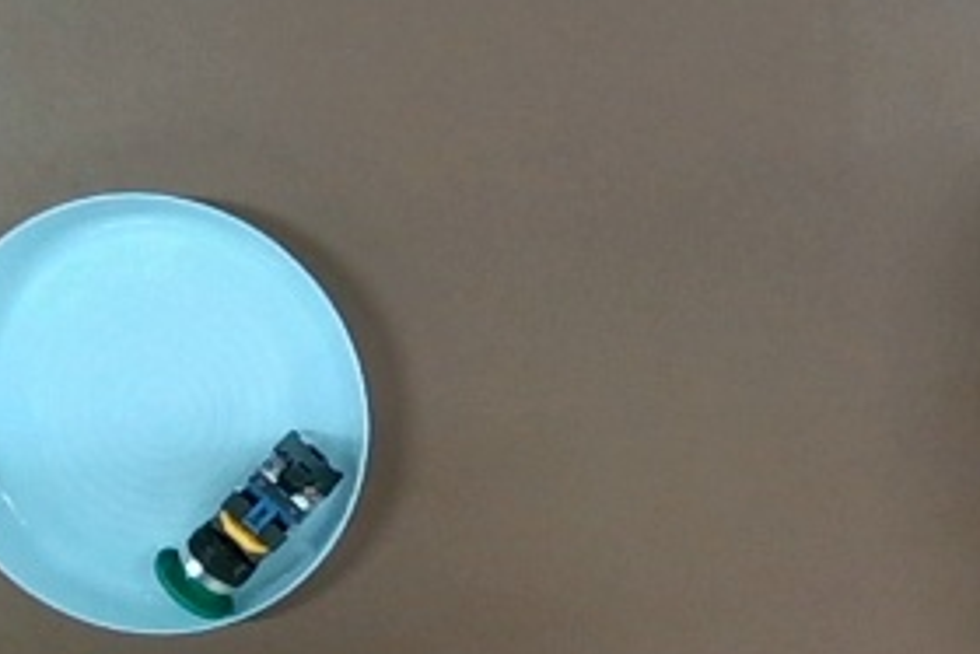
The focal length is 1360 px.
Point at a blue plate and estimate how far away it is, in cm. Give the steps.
Location: (131, 347)
Edges: (148, 197), (148, 631)
Apparent span = 631 - 197 = 434 px
Actual span ~ 18.2 cm
Depth = focal length * actual span / apparent span = 1360 * 18.2 / 434 = 57.0 cm
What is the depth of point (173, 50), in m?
0.548
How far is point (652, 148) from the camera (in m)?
0.549
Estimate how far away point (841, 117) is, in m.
0.545
